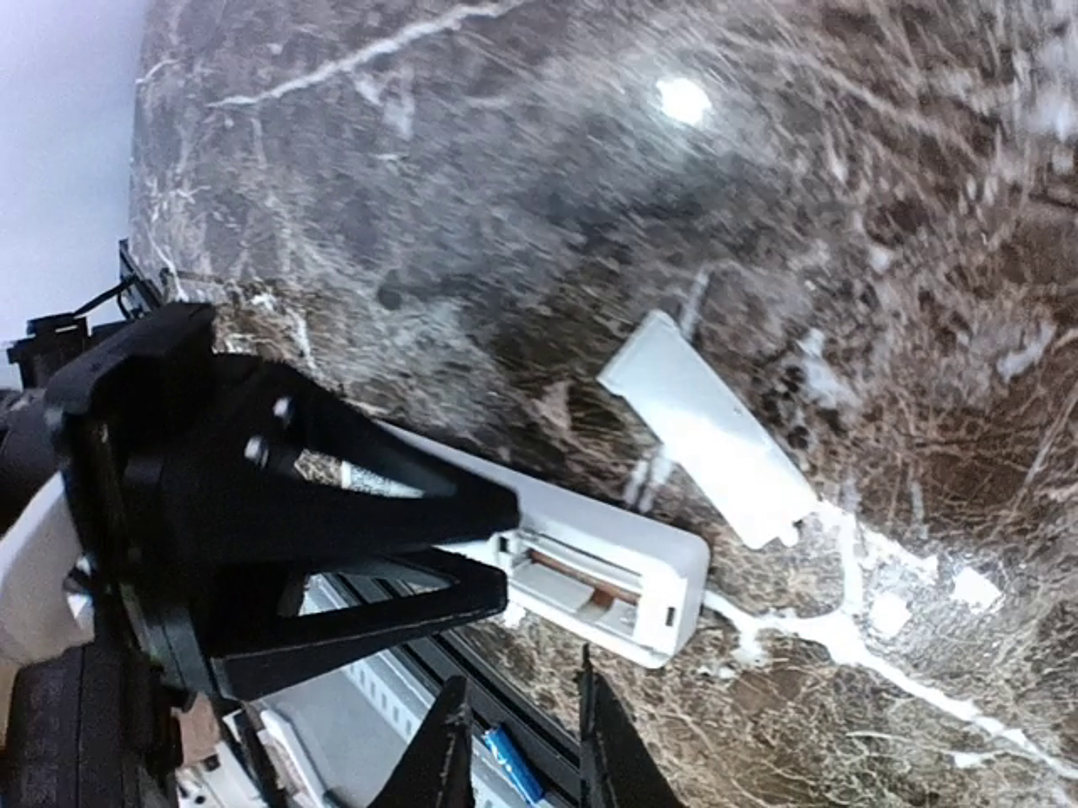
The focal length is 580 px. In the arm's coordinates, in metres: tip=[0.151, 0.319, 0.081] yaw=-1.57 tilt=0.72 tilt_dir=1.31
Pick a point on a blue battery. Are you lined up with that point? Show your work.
Blue battery: at (496, 739)
Going straight down, the gripper lands at: (675, 564)
Error right in the image ≈ -0.078 m
Error up in the image ≈ -0.131 m
Image right, in the arm's axes = (cos(yaw), sin(yaw)) = (cos(-1.57), sin(-1.57)) = (0.001, -1.000)
Image up, in the arm's axes = (-sin(yaw), cos(yaw)) = (1.000, 0.001)
Move = error right × image right + error up × image up = -0.078 × (0.001, -1.000) + (-0.131) × (1.000, 0.001) = (-0.131, 0.078) m
Target = tip + move = (0.151, 0.319) + (-0.131, 0.078) = (0.020, 0.397) m
Distance to move = √((-0.131)² + 0.078²) = 0.152 m
Lined up (within 0.02 m)? 0.152 ≥ 0.02, so no
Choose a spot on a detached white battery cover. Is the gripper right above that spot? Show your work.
Detached white battery cover: at (709, 433)
Going straight down, the gripper lands at: (675, 564)
Error right in the image ≈ -0.001 m
Error up in the image ≈ 0.030 m
Image right, in the arm's axes = (cos(yaw), sin(yaw)) = (cos(-1.57), sin(-1.57)) = (0.001, -1.000)
Image up, in the arm's axes = (-sin(yaw), cos(yaw)) = (1.000, 0.001)
Move = error right × image right + error up × image up = -0.001 × (0.001, -1.000) + 0.030 × (1.000, 0.001) = (0.030, 0.001) m
Target = tip + move = (0.151, 0.319) + (0.030, 0.001) = (0.181, 0.320) m
Distance to move = √(0.030² + 0.001²) = 0.030 m
Lined up (within 0.02 m)? 0.030 ≥ 0.02, so no
